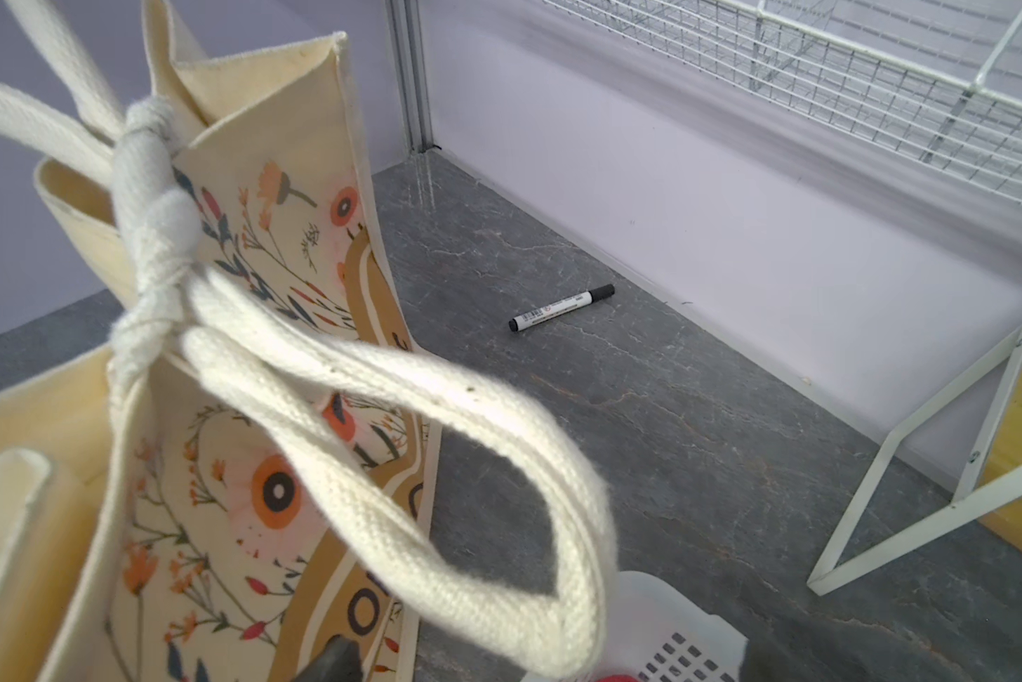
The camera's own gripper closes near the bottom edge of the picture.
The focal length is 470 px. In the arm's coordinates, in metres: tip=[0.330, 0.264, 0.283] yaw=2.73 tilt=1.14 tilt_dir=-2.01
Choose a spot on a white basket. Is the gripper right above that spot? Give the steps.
White basket: at (670, 645)
Going straight down, the gripper lands at: (542, 671)
Gap right in the image ≈ 0.088 m
Gap up in the image ≈ 0.047 m
Image right, in the arm's axes = (cos(yaw), sin(yaw)) = (cos(2.73), sin(2.73)) = (-0.916, 0.400)
Image up, in the arm's axes = (-sin(yaw), cos(yaw)) = (-0.400, -0.916)
Move = gap right · image right + gap up · image up = 0.088 · (-0.916, 0.400) + 0.047 · (-0.400, -0.916) = (-0.099, -0.008) m
Target = tip + move = (0.330, 0.264) + (-0.099, -0.008) = (0.231, 0.256) m
Distance to move = √((-0.099)² + (-0.008)²) = 0.099 m
Lined up (within 0.02 m)? 0.099 ≥ 0.02, so no
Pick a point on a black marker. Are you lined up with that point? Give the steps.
Black marker: at (525, 320)
Going straight down, the gripper lands at: (542, 671)
Gap right in the image ≈ -0.003 m
Gap up in the image ≈ 0.367 m
Image right, in the arm's axes = (cos(yaw), sin(yaw)) = (cos(2.73), sin(2.73)) = (-0.916, 0.400)
Image up, in the arm's axes = (-sin(yaw), cos(yaw)) = (-0.400, -0.916)
Move = gap right · image right + gap up · image up = -0.003 · (-0.916, 0.400) + 0.367 · (-0.400, -0.916) = (-0.144, -0.337) m
Target = tip + move = (0.330, 0.264) + (-0.144, -0.337) = (0.186, -0.073) m
Distance to move = √((-0.144)² + (-0.337)²) = 0.366 m
Lined up (within 0.02 m)? 0.366 ≥ 0.02, so no
